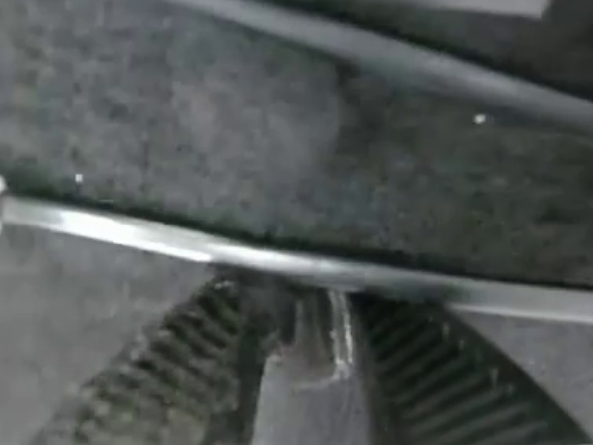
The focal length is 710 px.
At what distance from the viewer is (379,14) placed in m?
0.086

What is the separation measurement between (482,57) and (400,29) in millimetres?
11

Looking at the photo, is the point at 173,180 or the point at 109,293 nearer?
the point at 173,180

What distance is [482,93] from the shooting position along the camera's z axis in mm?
90

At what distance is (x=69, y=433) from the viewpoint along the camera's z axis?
0.089 metres

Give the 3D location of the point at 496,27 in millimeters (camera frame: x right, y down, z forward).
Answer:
(24, -24, 84)

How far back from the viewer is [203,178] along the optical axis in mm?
109

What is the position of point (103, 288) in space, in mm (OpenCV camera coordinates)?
(-34, 11, 131)

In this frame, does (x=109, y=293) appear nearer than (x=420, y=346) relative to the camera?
No

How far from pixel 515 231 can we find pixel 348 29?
0.140 ft

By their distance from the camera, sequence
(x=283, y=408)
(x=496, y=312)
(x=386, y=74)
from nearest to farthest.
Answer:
(x=386, y=74), (x=496, y=312), (x=283, y=408)

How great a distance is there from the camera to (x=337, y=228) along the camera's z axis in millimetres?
113

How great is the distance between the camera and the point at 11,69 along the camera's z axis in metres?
0.100

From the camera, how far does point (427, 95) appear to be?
9.3cm

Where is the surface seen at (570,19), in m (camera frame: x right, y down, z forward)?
(0.033, -0.024, 0.082)

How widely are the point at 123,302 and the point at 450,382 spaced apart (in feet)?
0.208

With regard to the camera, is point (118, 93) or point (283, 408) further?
point (283, 408)

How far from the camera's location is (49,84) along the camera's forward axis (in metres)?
0.100

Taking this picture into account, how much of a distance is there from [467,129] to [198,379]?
0.161ft

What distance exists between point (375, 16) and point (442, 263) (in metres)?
0.045

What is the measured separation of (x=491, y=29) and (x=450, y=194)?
28 millimetres

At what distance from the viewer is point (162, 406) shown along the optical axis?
3.68 inches

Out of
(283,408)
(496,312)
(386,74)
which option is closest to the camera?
(386,74)
